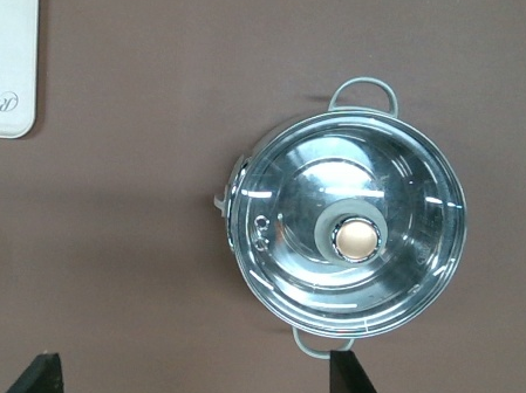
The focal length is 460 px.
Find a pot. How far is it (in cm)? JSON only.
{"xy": [349, 223], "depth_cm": 42.1}
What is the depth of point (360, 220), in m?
0.422
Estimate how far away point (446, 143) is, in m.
0.581
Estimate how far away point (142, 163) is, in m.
0.613
